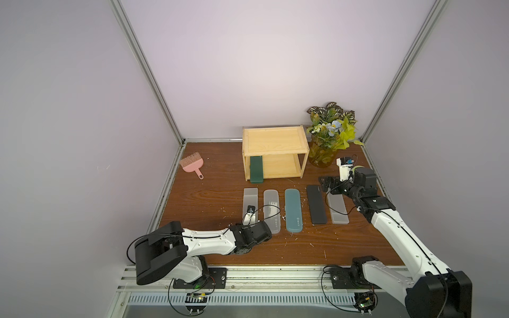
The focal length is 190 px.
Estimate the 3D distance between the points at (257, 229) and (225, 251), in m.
0.13
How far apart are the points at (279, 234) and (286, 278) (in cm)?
16.7
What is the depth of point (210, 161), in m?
1.13
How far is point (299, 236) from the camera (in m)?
0.85
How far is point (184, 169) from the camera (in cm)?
108.8
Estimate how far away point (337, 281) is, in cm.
74.0
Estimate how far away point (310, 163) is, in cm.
111.4
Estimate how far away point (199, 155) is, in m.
1.16
